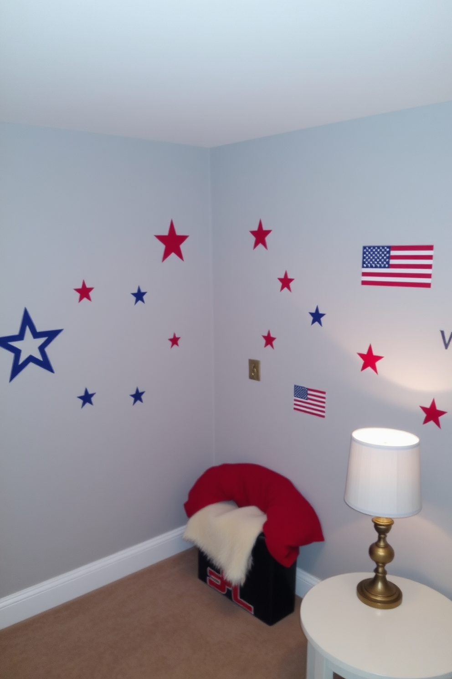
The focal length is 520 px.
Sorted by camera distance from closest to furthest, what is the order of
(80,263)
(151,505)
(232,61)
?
1. (232,61)
2. (80,263)
3. (151,505)

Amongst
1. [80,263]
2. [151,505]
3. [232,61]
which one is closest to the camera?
[232,61]

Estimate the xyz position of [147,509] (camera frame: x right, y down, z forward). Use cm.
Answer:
(-45, 98, 302)

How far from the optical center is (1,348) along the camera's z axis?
92.8 inches

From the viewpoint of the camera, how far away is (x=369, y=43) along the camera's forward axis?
4.59 feet

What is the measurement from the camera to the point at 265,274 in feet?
8.96

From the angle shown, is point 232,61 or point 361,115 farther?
point 361,115

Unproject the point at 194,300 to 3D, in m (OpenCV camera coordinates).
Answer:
(-0.18, -0.23, 3.03)

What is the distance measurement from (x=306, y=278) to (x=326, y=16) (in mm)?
1393

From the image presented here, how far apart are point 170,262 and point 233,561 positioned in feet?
5.18

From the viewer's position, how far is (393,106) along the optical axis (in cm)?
203

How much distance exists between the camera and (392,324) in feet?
7.27

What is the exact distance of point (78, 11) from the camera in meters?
1.20

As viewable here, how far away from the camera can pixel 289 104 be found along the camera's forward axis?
1.99 m

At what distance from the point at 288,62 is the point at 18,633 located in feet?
8.84

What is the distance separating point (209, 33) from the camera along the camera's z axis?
4.33 ft

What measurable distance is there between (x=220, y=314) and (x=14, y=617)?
6.17ft

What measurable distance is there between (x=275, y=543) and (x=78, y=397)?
1198 millimetres

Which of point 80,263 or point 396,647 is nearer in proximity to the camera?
point 396,647

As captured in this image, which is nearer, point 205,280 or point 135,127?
point 135,127

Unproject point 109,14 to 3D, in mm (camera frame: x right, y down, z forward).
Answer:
(-272, -755, 1212)

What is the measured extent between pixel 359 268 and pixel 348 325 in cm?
26

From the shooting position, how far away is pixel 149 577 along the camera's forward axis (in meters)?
2.93
